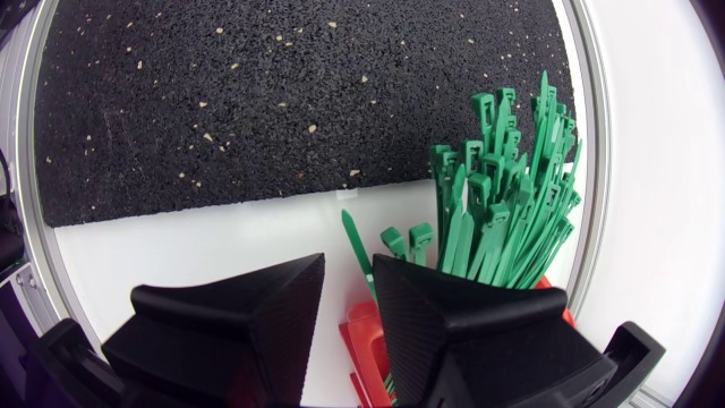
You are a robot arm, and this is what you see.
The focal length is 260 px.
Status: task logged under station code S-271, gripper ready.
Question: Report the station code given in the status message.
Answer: The station code is S-271.

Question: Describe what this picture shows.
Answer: A gripper with two black fingers is over a white surface near a bunch of green zip ties and a red object, with a speckled black mat behind them.

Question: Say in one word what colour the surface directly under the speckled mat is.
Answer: White

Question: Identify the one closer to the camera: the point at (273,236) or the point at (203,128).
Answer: The point at (203,128)

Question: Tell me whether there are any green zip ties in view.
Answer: Yes, there are.

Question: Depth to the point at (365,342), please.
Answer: 0.117 m

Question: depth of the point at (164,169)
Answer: 0.129 m

